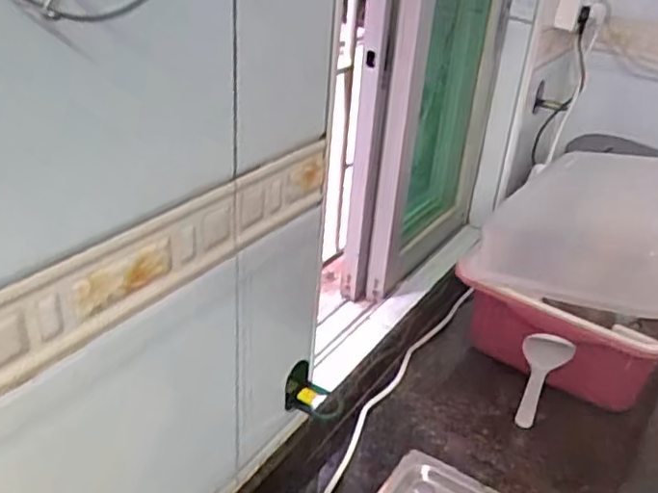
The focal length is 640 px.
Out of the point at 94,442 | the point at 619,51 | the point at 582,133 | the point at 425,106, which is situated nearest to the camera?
the point at 94,442

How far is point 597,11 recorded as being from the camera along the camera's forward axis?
5.712 ft

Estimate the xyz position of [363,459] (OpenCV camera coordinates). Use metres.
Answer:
(0.050, 0.303, 0.910)

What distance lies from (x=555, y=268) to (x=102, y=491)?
78.9 cm

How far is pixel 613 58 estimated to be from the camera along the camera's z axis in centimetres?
202.2

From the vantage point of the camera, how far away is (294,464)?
91.5 centimetres

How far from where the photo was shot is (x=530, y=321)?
1.024m

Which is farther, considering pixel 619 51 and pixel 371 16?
pixel 619 51

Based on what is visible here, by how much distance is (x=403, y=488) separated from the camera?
2.906 ft

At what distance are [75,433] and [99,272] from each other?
0.532 meters

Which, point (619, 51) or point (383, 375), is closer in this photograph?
point (383, 375)

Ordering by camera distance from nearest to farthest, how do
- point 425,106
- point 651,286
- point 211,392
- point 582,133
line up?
point 211,392 < point 651,286 < point 425,106 < point 582,133

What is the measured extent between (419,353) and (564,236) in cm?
32.7

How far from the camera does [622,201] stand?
1.154 m

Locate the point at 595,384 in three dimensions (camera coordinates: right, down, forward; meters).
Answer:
(0.437, 0.226, 1.025)

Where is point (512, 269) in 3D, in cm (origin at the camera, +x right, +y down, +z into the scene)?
(33.3, 4.1, 115.0)

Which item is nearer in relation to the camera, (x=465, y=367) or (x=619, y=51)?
(x=465, y=367)

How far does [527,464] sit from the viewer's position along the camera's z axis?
3.048 feet

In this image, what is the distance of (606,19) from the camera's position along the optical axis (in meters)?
1.850

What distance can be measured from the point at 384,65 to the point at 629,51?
1398 millimetres

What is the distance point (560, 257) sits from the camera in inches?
42.84

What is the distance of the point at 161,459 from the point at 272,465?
22.8 cm

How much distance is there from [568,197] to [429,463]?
21.09 inches
